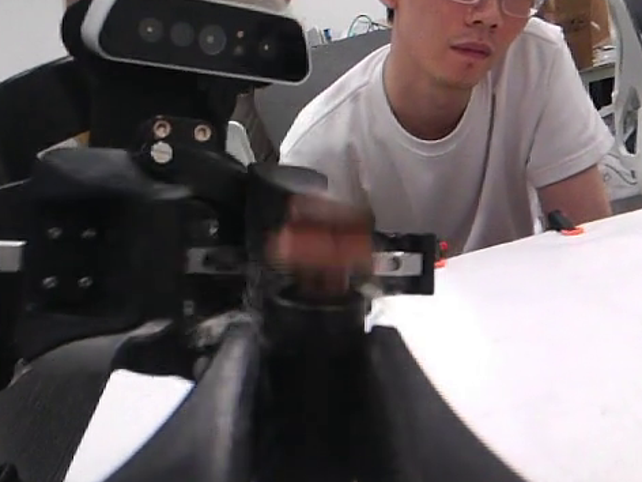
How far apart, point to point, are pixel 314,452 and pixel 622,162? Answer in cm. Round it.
211 cm.
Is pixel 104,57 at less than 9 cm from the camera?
Nope.
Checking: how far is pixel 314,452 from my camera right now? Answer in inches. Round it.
4 in.
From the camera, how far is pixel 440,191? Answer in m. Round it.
0.74 m.
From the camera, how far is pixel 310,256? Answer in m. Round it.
0.11 m.
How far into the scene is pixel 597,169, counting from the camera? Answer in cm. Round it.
74 cm.
